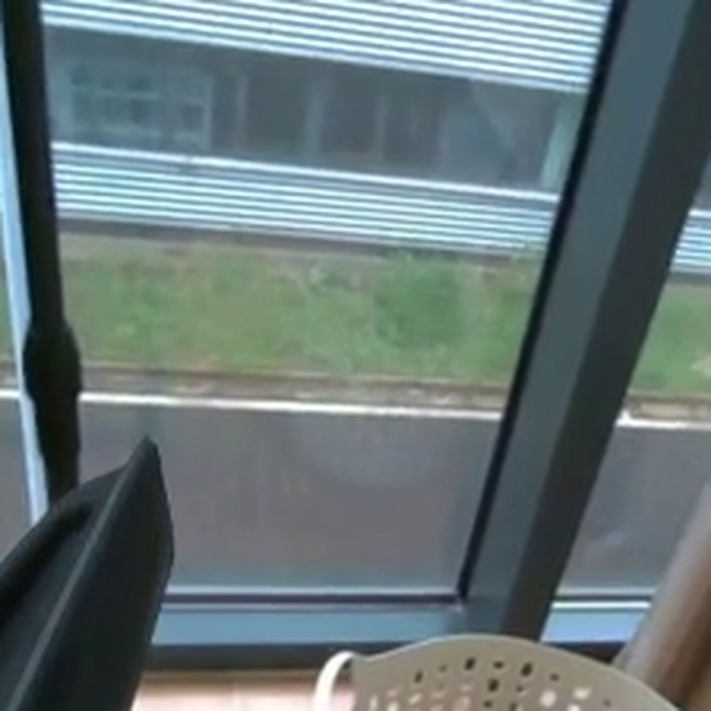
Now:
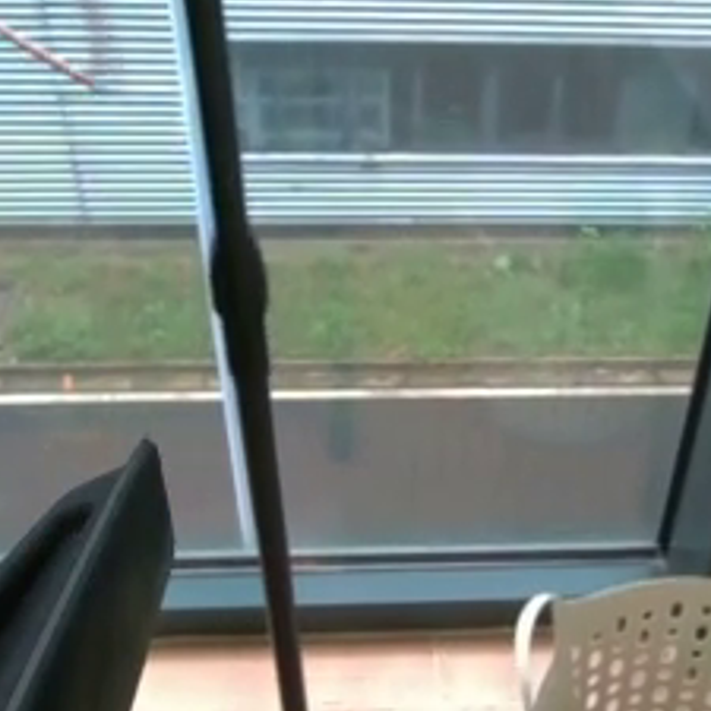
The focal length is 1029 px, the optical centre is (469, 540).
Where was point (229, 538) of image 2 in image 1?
hidden
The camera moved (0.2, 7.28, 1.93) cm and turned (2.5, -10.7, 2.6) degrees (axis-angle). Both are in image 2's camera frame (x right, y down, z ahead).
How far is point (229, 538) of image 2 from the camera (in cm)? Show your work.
Match in image 1: hidden, so can't triangulate
Estimated depth ≈ 137.4 cm
